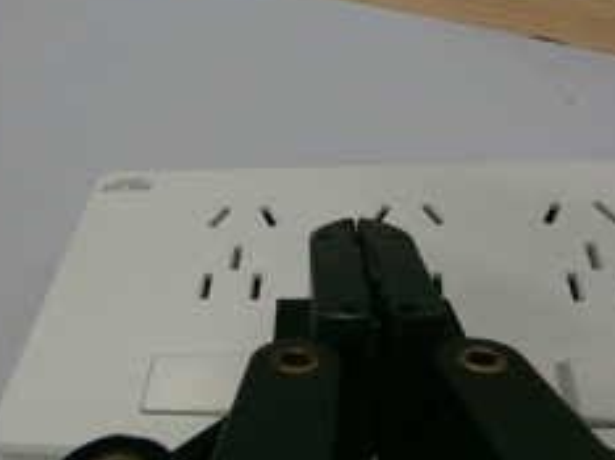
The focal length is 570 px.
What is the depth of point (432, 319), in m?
0.076
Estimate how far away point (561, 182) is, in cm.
15.3
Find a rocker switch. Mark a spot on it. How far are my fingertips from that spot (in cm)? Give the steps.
Where the fingertips would meet: pixel (351, 274), depth ~ 11.2 cm
Rocker switch: pixel (190, 382), depth ~ 12.5 cm
Ahead = object depth - fingertip depth = 12.5 - 11.2 = 1.3 cm
Right of the fingertips ~ -3.4 cm
Down from the fingertips ~ 2.4 cm
Total distance = sqrt(ahead**2 + right**2 + down**2) = sqrt(1.3**2 + (-3.4)**2 + 2.4**2) = 4.4 cm
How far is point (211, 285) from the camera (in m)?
0.142
